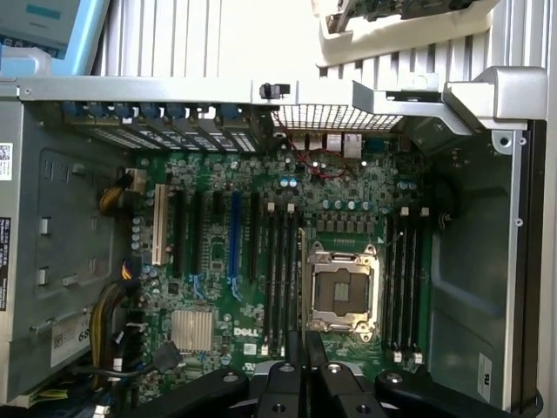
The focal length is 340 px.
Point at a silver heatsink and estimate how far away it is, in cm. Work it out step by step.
Pixel: (191, 328)
Edges: (192, 309), (192, 352)
Span in the image = 352 − 309 = 43 px
Actual span ≈ 4.6 cm
Depth = focal length × actual span / span in the image = 340 × 4.6 / 43 = 36.4 cm
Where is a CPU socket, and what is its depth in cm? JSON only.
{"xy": [340, 292], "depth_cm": 36.3}
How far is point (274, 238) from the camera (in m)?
0.37
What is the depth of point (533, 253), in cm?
20.7
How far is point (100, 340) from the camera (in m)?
0.30
